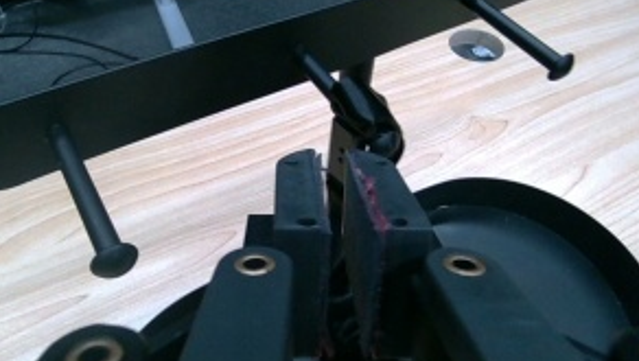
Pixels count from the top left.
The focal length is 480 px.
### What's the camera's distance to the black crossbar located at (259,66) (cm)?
Roughly 13cm.

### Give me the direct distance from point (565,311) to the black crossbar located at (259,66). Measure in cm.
Roughly 25cm.

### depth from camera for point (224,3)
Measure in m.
Roughly 1.54m.

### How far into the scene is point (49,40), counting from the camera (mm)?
Roughly 1397mm.

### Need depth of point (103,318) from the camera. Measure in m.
Roughly 0.27m.

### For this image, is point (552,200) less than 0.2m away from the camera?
No.

